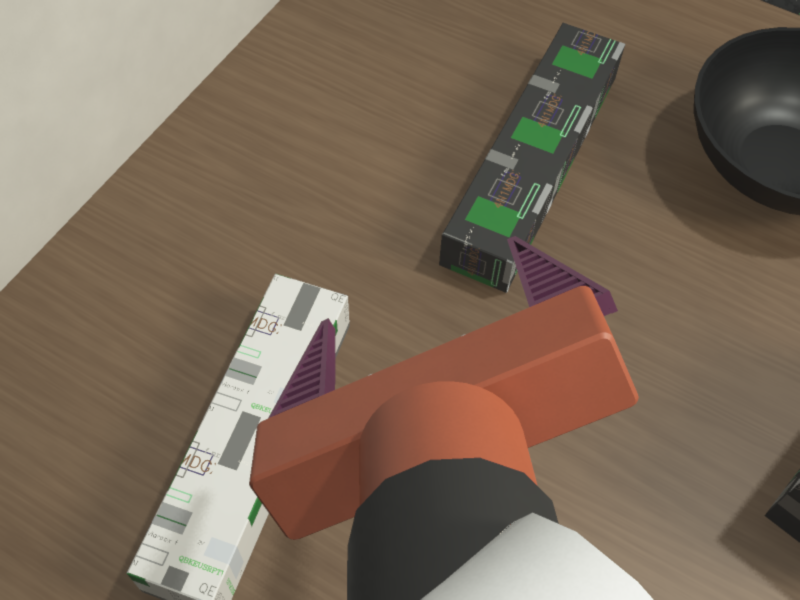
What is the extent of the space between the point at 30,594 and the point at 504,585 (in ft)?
1.285

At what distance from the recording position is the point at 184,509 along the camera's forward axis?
49.0cm

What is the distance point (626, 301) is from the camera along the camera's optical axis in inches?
23.69

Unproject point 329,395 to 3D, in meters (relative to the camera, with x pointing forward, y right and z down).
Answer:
(0.319, -0.023, 0.032)

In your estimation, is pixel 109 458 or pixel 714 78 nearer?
pixel 109 458

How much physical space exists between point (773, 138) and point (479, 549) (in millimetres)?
538

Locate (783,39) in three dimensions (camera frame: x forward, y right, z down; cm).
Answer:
(65.9, 26.3, -17.9)

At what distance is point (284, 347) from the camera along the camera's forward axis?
53.9cm

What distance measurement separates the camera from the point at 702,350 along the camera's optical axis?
0.585 meters

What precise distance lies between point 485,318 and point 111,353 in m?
0.228

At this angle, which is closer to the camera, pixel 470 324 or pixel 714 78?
pixel 470 324

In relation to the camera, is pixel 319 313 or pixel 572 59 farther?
pixel 572 59

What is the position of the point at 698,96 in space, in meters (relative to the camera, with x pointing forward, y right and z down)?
(0.622, 0.193, -0.132)

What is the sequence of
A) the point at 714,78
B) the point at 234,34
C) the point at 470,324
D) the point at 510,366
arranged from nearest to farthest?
1. the point at 510,366
2. the point at 470,324
3. the point at 714,78
4. the point at 234,34

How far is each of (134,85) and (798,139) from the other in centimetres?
45.2

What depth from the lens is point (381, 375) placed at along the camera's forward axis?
315 mm

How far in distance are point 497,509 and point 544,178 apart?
403mm

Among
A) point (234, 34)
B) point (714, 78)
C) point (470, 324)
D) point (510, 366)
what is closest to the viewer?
point (510, 366)

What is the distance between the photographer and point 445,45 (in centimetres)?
71.4

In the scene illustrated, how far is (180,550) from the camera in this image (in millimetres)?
479

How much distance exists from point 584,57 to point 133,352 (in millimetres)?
359

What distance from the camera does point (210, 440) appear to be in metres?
0.509

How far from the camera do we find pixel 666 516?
1.741 feet
